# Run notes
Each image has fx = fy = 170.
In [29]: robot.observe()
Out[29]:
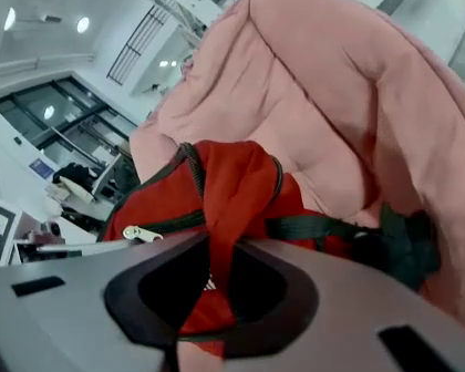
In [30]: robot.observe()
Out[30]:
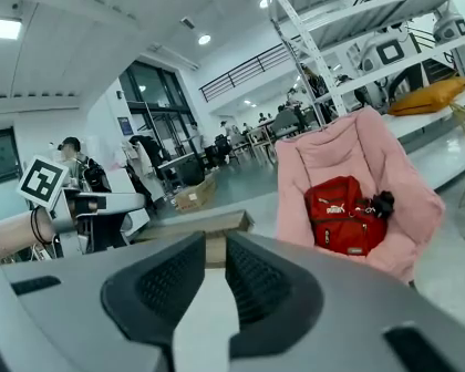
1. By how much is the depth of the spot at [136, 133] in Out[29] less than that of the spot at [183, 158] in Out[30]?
91.8 in
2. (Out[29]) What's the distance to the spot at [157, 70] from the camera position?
approximately 167.8 in
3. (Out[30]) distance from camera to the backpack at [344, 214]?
approximately 26.1 in
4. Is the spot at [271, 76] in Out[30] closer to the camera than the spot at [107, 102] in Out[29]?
nope
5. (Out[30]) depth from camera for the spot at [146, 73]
approximately 174.3 in
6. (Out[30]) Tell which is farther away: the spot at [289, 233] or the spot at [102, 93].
the spot at [102, 93]
